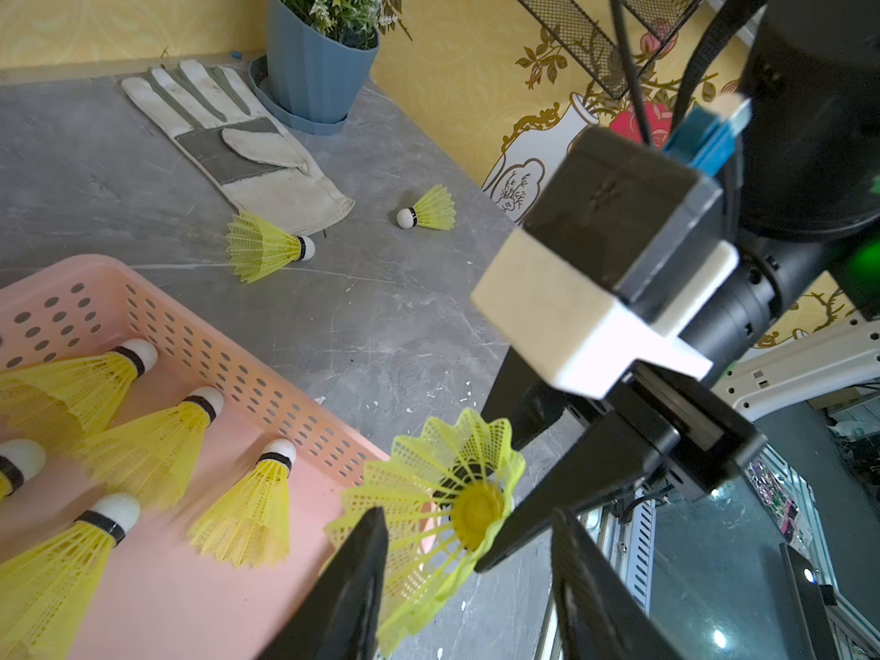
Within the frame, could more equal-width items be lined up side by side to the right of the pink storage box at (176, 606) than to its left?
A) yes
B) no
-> A)
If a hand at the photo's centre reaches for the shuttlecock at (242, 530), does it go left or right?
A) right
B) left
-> B)
